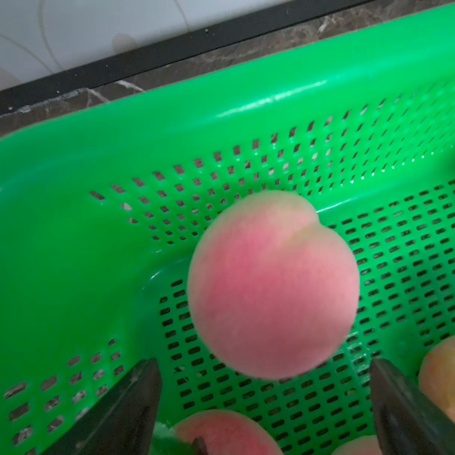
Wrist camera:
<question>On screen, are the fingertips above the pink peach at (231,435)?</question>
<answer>Yes.</answer>
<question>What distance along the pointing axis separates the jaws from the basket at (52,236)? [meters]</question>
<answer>That'd be 0.015 m.</answer>
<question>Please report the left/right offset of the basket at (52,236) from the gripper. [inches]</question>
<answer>Roughly 2.9 in left for the basket at (52,236).</answer>
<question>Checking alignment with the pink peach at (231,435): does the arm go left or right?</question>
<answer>I'd say left.</answer>
